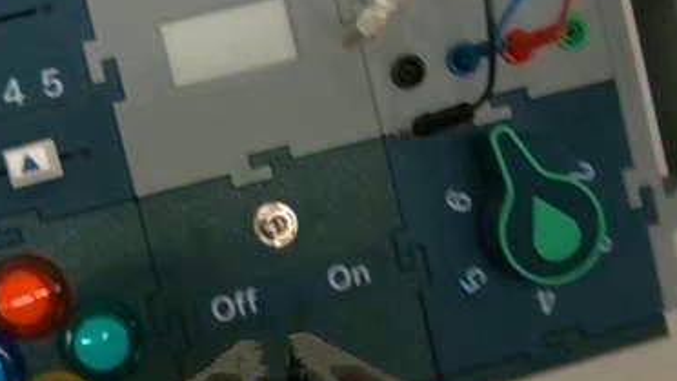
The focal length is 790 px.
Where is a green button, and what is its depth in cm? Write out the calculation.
Pixel: (99, 336)
Endpoints: (70, 343), (131, 343)
Size in pixels = 131 - 70 = 61 px
Actual size ≈ 2.3 cm
Depth = focal length * actual size / size in pixels = 790 * 2.3 / 61 = 29.8 cm
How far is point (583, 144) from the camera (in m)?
0.32
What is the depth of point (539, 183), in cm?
30.5
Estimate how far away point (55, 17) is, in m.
0.30
